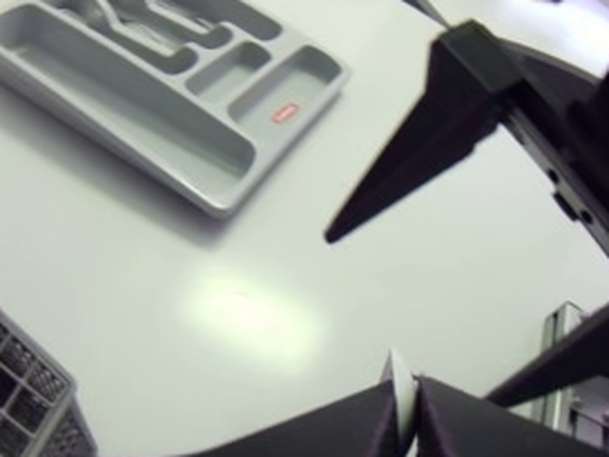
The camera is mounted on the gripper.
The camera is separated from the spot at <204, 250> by 41.2 centimeters.
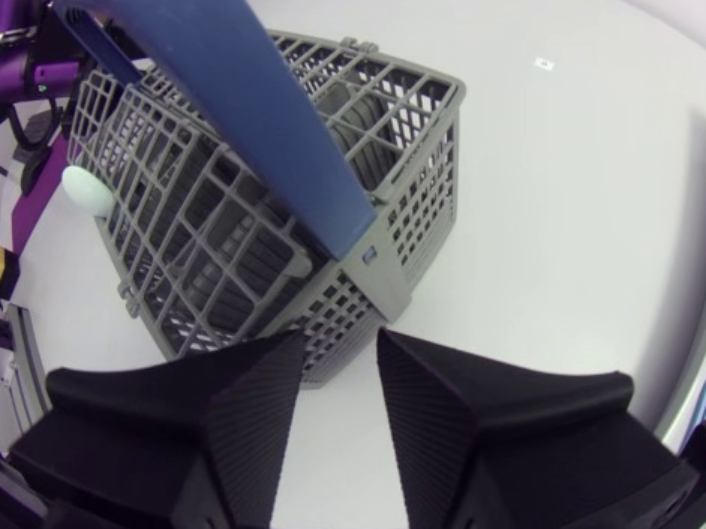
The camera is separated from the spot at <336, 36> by 33.0 centimeters.
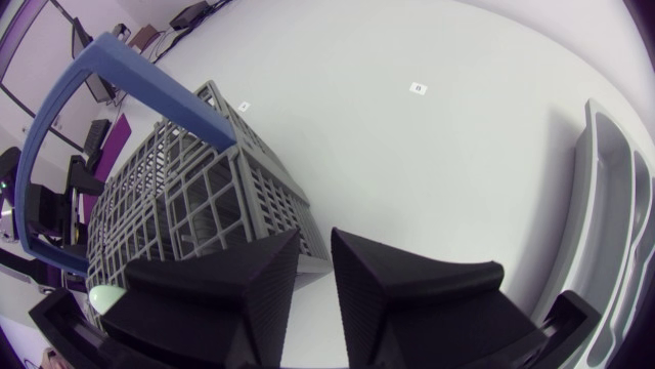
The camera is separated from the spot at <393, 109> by 23.3 centimeters.
